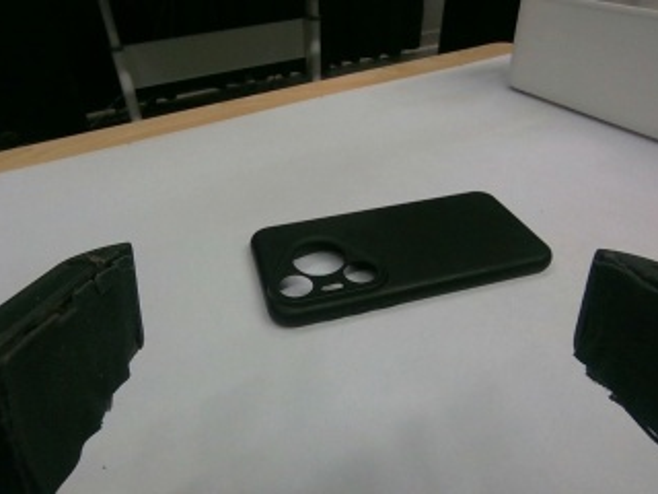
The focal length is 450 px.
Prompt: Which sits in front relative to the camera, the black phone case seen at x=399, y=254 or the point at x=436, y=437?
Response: point at x=436, y=437

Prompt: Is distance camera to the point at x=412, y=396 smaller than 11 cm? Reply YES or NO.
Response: NO.

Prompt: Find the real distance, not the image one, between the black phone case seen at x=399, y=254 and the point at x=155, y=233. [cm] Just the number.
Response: 15.6

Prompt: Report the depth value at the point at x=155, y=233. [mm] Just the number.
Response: 285

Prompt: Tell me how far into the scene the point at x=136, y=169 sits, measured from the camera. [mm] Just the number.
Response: 350

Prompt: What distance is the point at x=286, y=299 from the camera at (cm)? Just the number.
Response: 22.5

